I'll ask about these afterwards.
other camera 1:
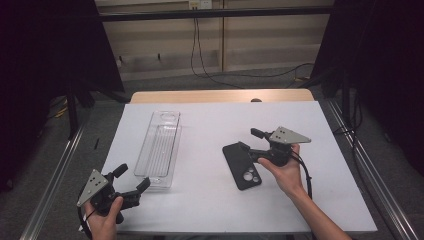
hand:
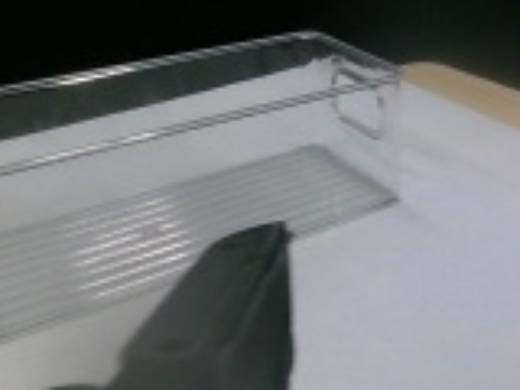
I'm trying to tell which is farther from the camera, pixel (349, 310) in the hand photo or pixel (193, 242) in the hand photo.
pixel (193, 242) in the hand photo

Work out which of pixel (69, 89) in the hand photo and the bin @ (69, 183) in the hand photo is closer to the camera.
the bin @ (69, 183) in the hand photo

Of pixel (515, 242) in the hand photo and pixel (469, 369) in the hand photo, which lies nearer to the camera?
pixel (469, 369) in the hand photo

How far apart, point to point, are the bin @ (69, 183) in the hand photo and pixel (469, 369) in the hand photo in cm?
17.6 cm

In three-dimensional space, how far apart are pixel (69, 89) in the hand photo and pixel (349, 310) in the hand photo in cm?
18.7 cm

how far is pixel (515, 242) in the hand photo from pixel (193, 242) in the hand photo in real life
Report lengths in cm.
16.3 cm

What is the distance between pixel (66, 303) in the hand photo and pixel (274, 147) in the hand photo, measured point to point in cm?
11.6 cm

